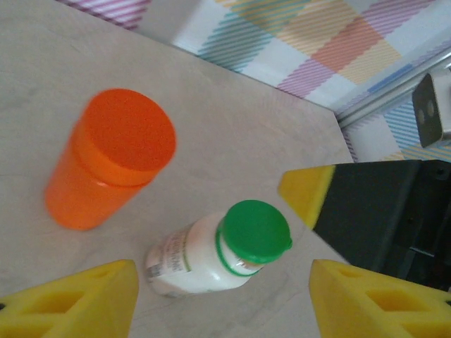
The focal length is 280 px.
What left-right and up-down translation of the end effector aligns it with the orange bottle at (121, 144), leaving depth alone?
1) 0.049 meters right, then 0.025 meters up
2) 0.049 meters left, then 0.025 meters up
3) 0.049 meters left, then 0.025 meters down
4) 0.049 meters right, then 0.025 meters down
2
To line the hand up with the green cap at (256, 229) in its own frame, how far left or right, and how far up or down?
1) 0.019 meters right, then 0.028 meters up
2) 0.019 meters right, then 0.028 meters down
2
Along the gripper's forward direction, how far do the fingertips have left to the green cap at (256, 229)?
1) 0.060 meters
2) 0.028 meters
1
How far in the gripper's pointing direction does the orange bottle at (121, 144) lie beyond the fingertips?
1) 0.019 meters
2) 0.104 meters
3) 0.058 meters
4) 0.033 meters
3
